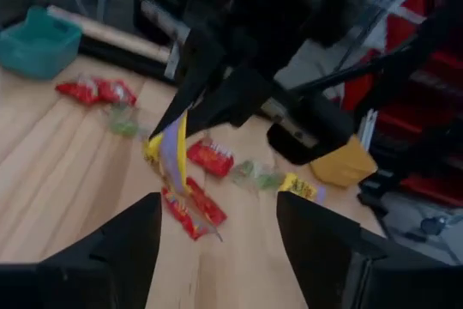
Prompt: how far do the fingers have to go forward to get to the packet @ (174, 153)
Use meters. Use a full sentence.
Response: The forward distance from the fingertips along the gripper's pointing direction to the packet @ (174, 153) is 0.046 meters.

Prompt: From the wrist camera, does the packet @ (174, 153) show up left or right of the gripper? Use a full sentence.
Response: To reach the packet @ (174, 153), the hand has to go left.

